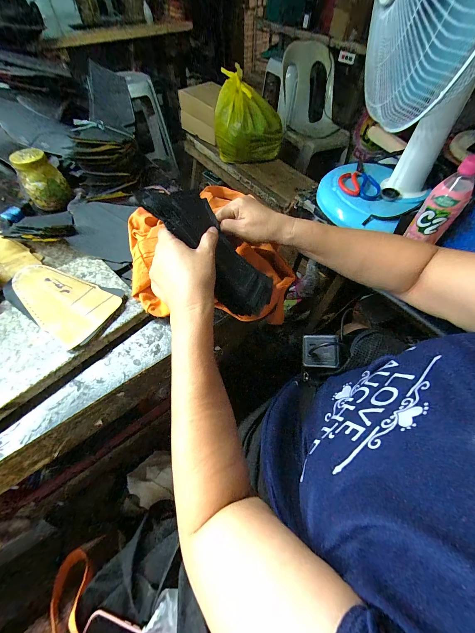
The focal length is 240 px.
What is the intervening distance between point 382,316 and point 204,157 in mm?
1161

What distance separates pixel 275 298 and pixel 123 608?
0.461 meters

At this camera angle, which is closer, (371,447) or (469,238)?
(371,447)

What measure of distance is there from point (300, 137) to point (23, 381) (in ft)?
6.139

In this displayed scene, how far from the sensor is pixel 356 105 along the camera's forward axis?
1880 millimetres

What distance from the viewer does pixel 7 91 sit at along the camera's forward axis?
48.4 cm

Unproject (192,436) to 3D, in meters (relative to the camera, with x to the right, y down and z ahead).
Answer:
(-0.043, 0.114, 0.230)

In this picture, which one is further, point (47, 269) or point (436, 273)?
point (47, 269)

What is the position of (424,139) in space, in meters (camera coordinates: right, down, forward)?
(0.395, -0.374, 0.513)

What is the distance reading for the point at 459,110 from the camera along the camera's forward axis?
465 millimetres

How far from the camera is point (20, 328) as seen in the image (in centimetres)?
32.8

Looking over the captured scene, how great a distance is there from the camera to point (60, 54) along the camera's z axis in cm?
145.3

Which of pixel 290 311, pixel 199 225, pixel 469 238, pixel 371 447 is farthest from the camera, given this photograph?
pixel 290 311

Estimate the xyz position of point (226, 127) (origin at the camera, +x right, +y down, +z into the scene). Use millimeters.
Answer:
(-44, -755, 967)

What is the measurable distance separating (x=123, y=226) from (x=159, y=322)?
20.5 centimetres

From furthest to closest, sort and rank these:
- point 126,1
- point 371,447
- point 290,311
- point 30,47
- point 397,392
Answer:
1. point 126,1
2. point 290,311
3. point 30,47
4. point 397,392
5. point 371,447

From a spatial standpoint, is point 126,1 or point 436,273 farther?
point 126,1

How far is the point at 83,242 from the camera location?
1.315ft

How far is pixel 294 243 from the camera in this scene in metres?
0.349

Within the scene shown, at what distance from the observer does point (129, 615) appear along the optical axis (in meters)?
0.308

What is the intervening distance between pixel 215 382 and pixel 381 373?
187mm

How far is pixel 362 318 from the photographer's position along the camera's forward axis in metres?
0.884

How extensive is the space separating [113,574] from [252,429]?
263 millimetres
